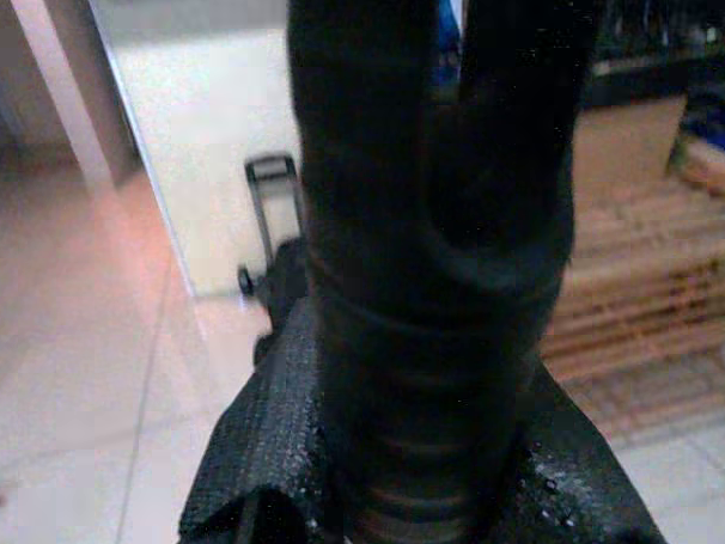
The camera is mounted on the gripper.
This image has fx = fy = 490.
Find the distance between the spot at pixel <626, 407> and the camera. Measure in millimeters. The spot at pixel <626, 407> sits about 1040 mm away.
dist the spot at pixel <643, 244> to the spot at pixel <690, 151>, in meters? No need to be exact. Around 0.45 m.
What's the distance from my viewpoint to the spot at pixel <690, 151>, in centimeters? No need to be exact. 108 cm, roughly.
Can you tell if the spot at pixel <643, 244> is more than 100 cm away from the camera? No.
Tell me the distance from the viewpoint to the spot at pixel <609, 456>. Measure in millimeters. Its depth is about 60 mm.
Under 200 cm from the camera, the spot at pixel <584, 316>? Yes.
